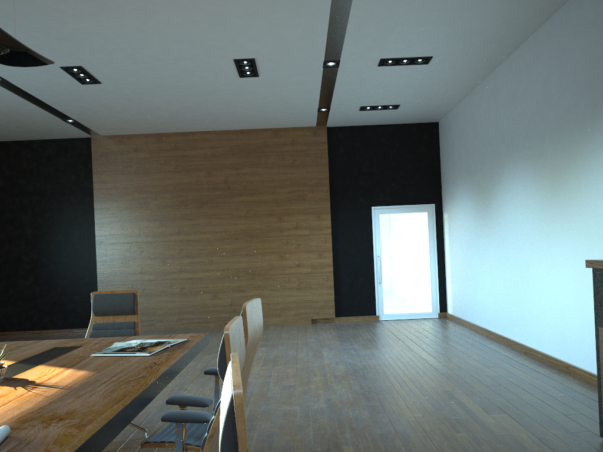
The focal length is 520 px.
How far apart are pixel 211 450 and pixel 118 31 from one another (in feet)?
15.7

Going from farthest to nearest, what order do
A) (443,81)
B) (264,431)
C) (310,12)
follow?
(443,81) > (310,12) > (264,431)

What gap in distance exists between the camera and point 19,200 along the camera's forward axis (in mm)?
9879

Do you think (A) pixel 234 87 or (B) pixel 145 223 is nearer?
(A) pixel 234 87

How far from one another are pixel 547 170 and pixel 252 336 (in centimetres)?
433

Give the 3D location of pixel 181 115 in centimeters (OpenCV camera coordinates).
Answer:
(-199, -223, 865)

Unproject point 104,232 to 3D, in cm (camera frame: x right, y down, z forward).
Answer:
(-369, -33, 978)

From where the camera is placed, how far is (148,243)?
9783 mm

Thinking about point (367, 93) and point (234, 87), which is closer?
point (234, 87)

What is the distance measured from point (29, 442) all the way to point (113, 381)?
80cm

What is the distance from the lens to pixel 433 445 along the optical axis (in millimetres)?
3601

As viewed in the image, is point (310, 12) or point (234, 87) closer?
point (310, 12)

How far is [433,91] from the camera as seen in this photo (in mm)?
7918

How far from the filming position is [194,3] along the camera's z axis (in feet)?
15.8

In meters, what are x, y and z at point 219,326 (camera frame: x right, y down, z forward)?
(-1.54, 1.43, 9.75)

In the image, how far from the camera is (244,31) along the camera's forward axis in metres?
5.48

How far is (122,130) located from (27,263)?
312cm

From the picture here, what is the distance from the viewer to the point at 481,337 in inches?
301

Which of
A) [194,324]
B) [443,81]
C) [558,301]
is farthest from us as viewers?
[194,324]

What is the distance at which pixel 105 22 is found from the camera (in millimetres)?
5122

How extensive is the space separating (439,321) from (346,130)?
12.9 feet

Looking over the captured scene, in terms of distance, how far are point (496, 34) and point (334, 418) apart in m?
4.54

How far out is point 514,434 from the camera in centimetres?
374
